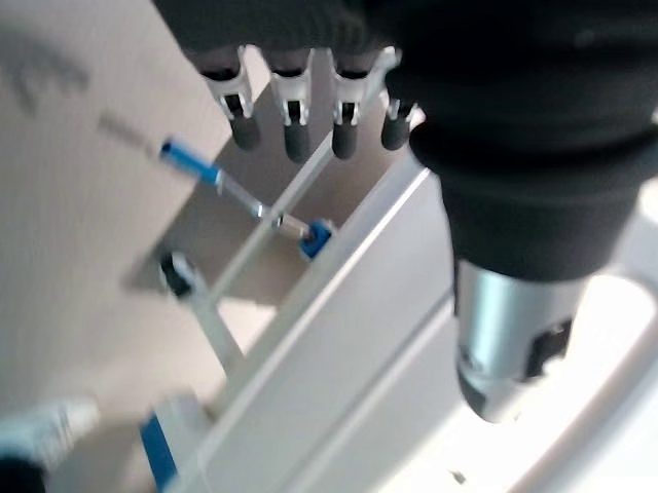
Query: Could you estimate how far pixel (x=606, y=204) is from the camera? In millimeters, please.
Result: 67
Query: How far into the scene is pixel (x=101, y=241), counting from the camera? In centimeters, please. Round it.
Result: 68
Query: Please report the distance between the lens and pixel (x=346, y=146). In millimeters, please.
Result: 214
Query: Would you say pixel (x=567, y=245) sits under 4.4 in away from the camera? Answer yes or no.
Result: Yes
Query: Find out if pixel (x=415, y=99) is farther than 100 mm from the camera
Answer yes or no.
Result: No
